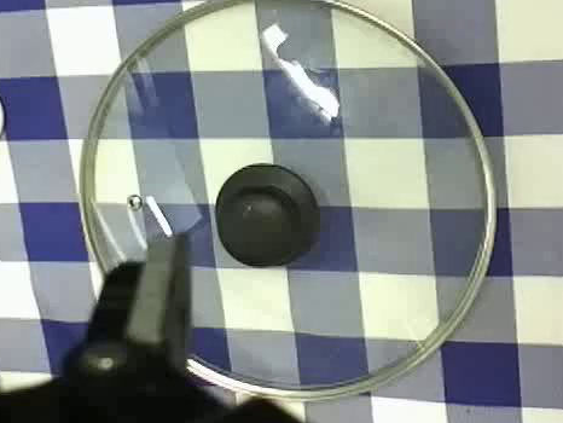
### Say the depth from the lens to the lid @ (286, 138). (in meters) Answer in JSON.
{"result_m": 0.511}

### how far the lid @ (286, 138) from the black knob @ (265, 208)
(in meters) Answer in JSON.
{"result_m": 0.062}

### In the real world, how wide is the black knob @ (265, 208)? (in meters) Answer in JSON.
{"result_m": 0.056}

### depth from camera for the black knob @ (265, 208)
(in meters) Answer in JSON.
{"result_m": 0.465}

